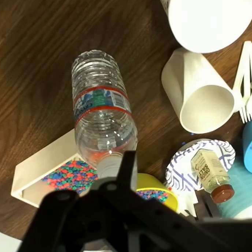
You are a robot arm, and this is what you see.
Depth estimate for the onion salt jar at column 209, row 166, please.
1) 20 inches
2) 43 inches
1

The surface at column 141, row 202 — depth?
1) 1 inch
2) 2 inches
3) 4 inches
3

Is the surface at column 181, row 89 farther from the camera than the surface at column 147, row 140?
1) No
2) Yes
1

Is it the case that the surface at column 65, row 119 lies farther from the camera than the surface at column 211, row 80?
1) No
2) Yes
2

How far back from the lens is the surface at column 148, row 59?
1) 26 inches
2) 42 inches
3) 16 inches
3

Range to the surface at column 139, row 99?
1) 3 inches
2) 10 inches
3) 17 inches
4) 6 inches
3

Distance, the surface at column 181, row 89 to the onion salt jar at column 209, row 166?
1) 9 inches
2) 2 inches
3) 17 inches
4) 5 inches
1

